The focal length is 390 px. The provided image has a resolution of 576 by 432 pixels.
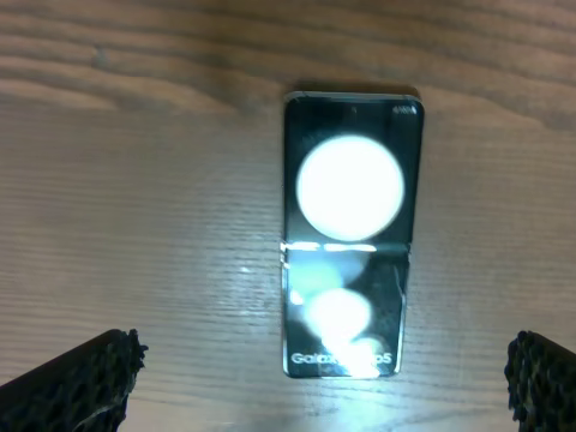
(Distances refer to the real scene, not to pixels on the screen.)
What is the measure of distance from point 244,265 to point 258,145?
67 mm

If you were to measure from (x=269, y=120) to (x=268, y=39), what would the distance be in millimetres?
39

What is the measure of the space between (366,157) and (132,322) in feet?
0.537

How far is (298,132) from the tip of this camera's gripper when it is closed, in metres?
0.124

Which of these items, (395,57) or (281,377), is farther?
(281,377)

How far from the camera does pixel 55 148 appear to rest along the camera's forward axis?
0.210m

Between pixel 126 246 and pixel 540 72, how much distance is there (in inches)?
9.36

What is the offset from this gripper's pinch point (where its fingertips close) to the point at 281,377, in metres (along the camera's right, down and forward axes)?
(-0.012, 0.066, 0.147)

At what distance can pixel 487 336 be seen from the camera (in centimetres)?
22.8

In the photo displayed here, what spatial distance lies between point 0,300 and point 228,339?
13.0 centimetres

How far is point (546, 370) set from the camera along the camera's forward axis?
0.078 meters

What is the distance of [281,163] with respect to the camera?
0.676 ft

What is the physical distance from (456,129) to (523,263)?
0.090 meters

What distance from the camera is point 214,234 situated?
21.8cm

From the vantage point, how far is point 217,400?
0.248 metres

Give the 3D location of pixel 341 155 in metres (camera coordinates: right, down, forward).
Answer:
(0.027, -0.030, 0.195)

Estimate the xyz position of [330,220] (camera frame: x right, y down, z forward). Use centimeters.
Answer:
(2.3, 0.2, 20.4)

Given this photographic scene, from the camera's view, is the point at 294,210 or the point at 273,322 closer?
the point at 294,210

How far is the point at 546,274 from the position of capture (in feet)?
0.707

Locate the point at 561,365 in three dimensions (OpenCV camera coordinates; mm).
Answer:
(55, 30, 73)

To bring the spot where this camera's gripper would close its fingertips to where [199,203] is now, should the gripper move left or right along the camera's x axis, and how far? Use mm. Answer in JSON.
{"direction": "left", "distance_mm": 55}

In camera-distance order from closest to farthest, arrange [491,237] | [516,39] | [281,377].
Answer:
[516,39] → [491,237] → [281,377]

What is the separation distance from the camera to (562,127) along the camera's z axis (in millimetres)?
193

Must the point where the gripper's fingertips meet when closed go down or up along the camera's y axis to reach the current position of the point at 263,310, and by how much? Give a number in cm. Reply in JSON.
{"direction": "down", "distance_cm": 2.1}

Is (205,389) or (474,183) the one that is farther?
(205,389)

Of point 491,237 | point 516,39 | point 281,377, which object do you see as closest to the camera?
point 516,39

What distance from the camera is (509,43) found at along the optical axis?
184 millimetres
